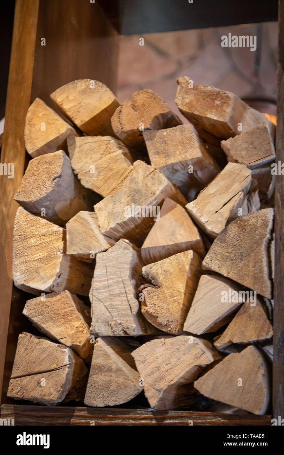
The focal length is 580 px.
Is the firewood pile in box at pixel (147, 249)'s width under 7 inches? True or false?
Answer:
False
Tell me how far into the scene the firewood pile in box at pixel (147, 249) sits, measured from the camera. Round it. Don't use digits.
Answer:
Forty inches
